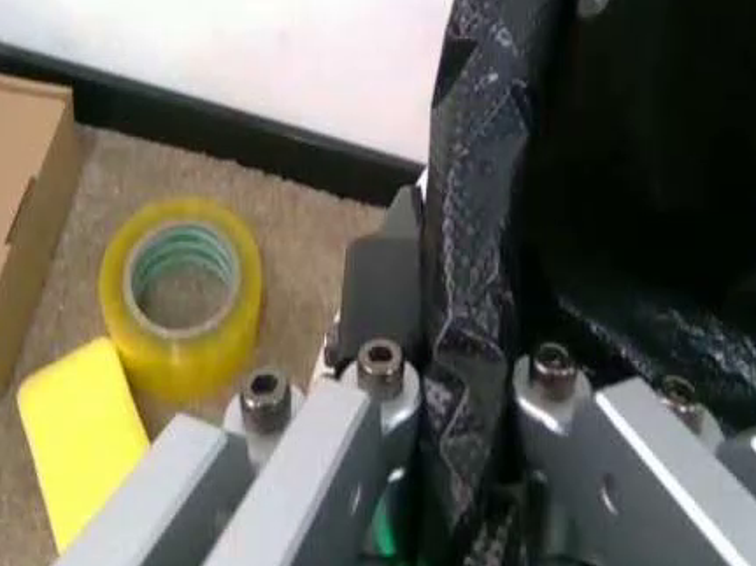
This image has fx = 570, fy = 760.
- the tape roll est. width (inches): 4.6
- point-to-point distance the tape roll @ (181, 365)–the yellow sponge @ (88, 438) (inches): 2.7
